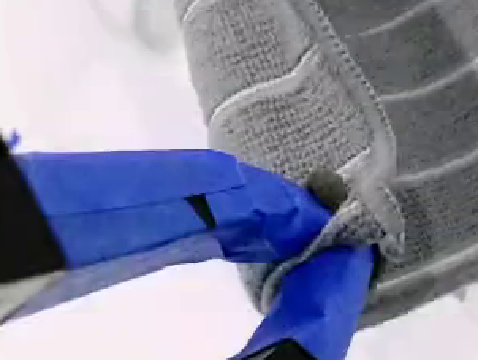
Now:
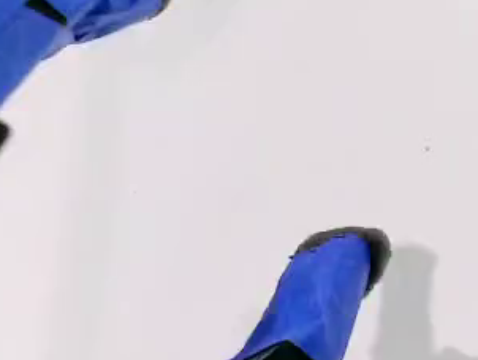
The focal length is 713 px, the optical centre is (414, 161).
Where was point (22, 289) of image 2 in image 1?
out of view
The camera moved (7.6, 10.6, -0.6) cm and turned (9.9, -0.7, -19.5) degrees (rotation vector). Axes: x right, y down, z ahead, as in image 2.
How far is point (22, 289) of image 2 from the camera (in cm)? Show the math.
Same point in image 1: out of view, so can't triangulate
Estimated depth ≈ 27.0 cm
